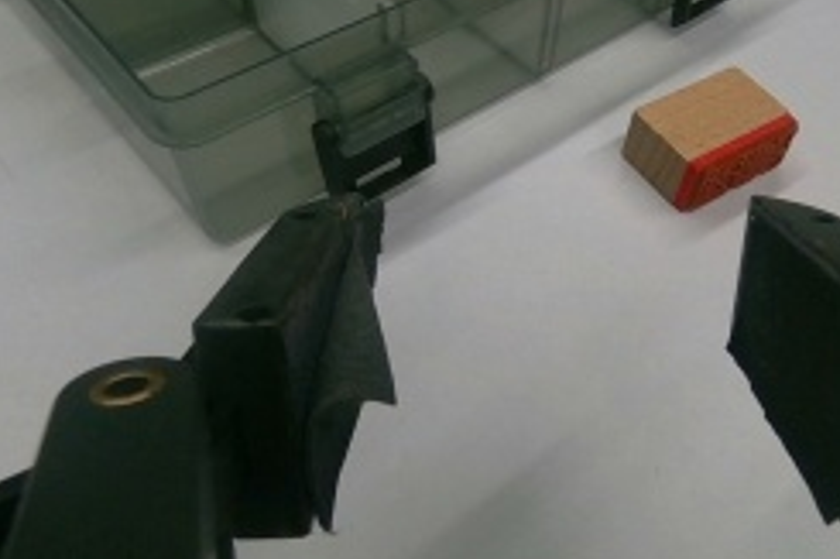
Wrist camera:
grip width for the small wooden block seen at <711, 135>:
3cm
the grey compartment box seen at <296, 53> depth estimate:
14cm
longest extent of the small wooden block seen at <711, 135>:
4cm
